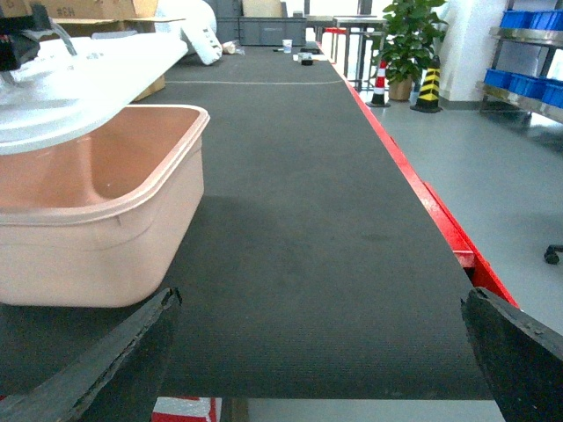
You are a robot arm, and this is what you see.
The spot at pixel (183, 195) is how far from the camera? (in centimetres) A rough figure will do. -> 45cm
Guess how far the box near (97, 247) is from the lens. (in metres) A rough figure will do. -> 0.31m
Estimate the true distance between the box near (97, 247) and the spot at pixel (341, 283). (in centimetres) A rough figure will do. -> 26cm
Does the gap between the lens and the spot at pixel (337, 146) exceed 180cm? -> nope
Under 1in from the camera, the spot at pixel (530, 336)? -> nope
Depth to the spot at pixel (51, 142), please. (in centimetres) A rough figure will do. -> 26cm
